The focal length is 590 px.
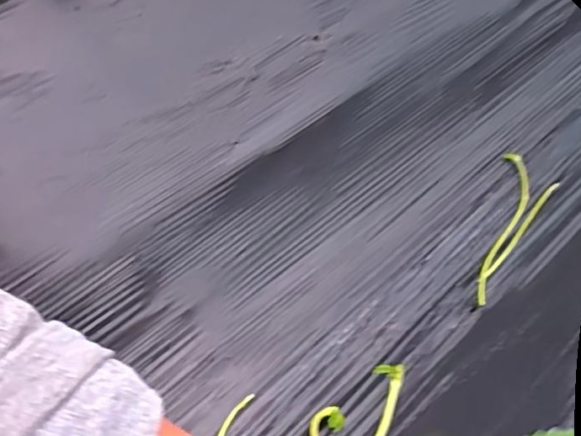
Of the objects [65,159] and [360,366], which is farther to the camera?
[360,366]

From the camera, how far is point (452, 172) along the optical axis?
2.087 feet

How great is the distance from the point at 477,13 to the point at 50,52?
471mm

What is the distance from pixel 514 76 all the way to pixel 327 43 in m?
0.27

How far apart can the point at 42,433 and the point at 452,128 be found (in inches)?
22.04

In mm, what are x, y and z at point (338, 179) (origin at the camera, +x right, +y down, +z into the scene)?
(47, -37, 578)

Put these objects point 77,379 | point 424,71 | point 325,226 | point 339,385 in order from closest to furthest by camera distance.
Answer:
point 77,379 < point 339,385 < point 325,226 < point 424,71

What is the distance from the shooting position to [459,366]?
1.504 feet

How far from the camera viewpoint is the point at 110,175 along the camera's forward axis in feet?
1.54

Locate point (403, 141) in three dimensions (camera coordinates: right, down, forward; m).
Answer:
(0.118, -0.079, 0.616)

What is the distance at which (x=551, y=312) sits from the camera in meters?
0.46

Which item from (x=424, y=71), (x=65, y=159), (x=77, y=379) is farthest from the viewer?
(x=424, y=71)

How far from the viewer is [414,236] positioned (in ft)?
1.95

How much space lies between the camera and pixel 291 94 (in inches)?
21.36

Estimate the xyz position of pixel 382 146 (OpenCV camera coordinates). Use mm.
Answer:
(94, -74, 605)

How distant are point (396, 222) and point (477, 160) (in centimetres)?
13.4

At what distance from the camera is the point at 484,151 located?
660 millimetres

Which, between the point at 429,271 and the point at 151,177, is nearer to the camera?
the point at 151,177

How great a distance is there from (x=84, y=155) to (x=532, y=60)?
535 mm

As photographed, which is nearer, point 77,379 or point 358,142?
point 77,379

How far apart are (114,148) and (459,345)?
1.063 ft

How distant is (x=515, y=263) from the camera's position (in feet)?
1.83

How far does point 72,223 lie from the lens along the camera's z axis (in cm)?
46.0
